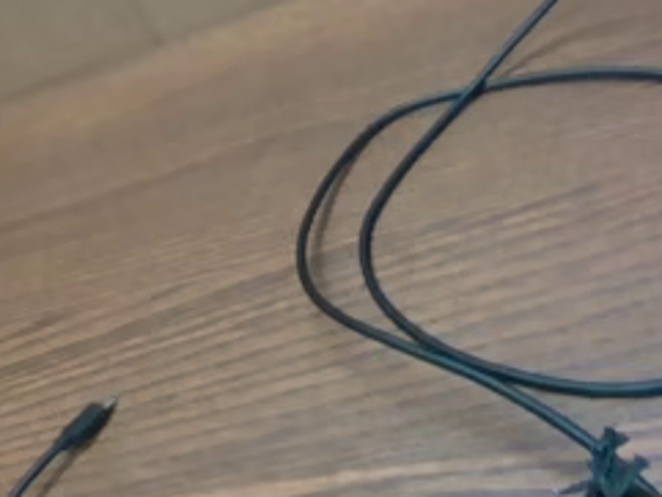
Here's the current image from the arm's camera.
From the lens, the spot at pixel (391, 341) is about 37.9 cm away.
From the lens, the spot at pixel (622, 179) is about 40.8 cm away.
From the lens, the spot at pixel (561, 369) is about 35.1 cm away.
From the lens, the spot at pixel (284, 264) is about 43.2 cm away.
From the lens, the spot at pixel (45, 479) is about 38.2 cm away.
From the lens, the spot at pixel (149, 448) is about 37.8 cm away.
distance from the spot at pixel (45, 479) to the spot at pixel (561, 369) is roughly 21.7 cm
